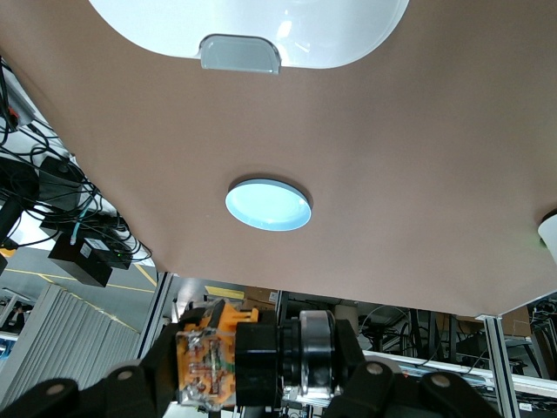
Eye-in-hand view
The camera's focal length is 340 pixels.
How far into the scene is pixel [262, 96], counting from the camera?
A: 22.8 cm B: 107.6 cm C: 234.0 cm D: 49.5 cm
D: 49.5 cm
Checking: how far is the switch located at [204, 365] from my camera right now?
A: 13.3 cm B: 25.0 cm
A: 13.3 cm
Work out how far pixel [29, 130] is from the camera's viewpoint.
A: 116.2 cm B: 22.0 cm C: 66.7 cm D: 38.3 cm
C: 66.7 cm
